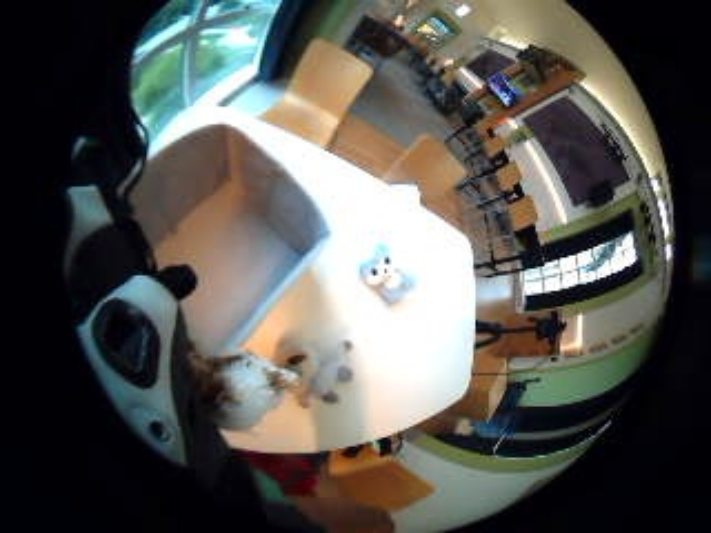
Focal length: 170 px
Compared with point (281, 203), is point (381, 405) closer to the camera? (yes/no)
No
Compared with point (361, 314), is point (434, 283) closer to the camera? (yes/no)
No
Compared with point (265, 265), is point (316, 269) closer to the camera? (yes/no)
No
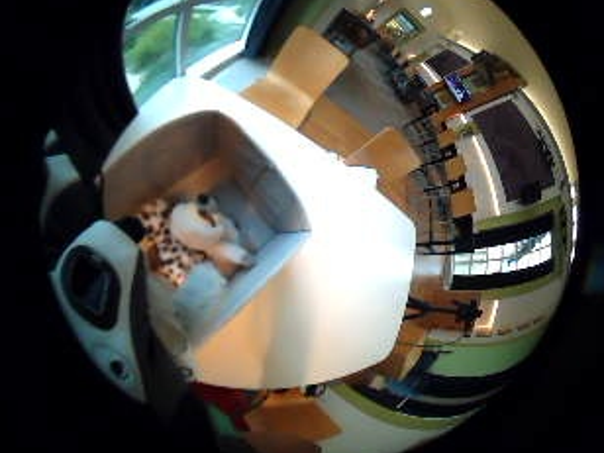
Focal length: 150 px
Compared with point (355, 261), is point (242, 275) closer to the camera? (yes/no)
Yes
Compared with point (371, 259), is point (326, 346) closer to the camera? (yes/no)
Yes
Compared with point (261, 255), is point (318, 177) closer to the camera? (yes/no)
No
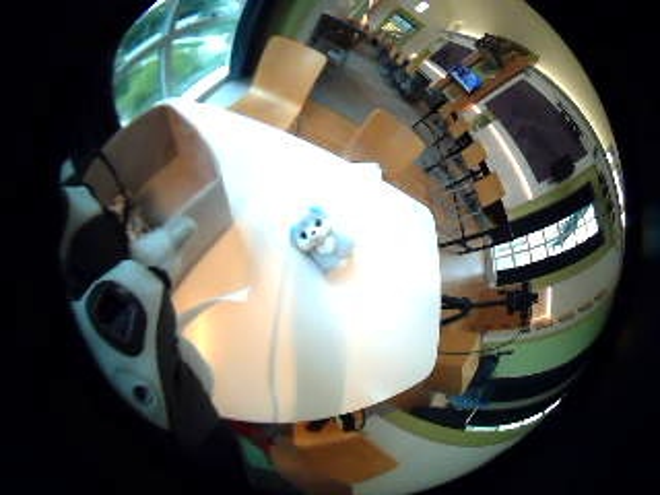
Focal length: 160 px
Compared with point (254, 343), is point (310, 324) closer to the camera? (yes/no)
No
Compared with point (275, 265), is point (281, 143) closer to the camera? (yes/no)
No
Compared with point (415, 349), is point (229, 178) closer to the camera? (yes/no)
Yes
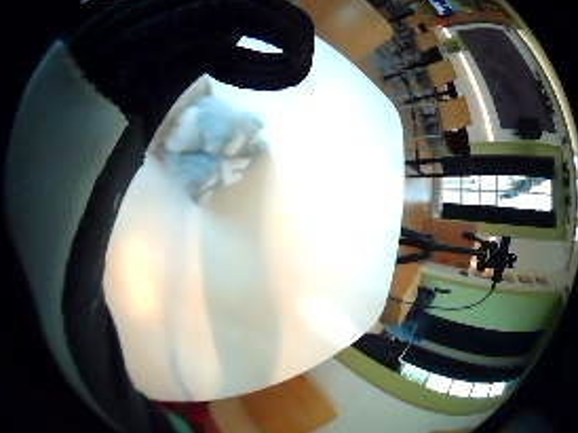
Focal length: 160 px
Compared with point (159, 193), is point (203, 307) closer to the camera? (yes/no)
No
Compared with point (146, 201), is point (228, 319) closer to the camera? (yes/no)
No
